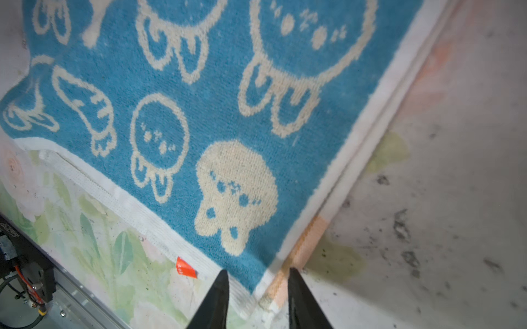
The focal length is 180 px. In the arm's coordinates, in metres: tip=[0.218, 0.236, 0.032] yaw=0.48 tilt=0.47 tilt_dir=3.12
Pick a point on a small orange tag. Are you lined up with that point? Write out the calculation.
Small orange tag: at (185, 268)
Going straight down, the gripper lands at: (270, 254)
Offset right in the picture ≈ -0.069 m
Offset up in the picture ≈ -0.032 m
Picture right, in the arm's axes = (cos(yaw), sin(yaw)) = (cos(0.48), sin(0.48)) = (0.887, 0.462)
Picture up, in the arm's axes = (-sin(yaw), cos(yaw)) = (-0.462, 0.887)
Move = offset right × picture right + offset up × picture up = -0.069 × (0.887, 0.462) + (-0.032) × (-0.462, 0.887) = (-0.046, -0.060) m
Target = tip + move = (0.218, 0.236) + (-0.046, -0.060) = (0.172, 0.176) m
Distance to move = √((-0.046)² + (-0.060)²) = 0.076 m
Lined up (within 0.02 m)? 0.076 ≥ 0.02, so no
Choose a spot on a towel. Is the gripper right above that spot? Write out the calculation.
Towel: at (199, 99)
Going straight down, the gripper lands at: (270, 254)
Offset right in the picture ≈ -0.038 m
Offset up in the picture ≈ 0.084 m
Picture right, in the arm's axes = (cos(yaw), sin(yaw)) = (cos(0.48), sin(0.48)) = (0.887, 0.462)
Picture up, in the arm's axes = (-sin(yaw), cos(yaw)) = (-0.462, 0.887)
Move = offset right × picture right + offset up × picture up = -0.038 × (0.887, 0.462) + 0.084 × (-0.462, 0.887) = (-0.073, 0.057) m
Target = tip + move = (0.218, 0.236) + (-0.073, 0.057) = (0.145, 0.293) m
Distance to move = √((-0.073)² + 0.057²) = 0.093 m
Lined up (within 0.02 m)? 0.093 ≥ 0.02, so no
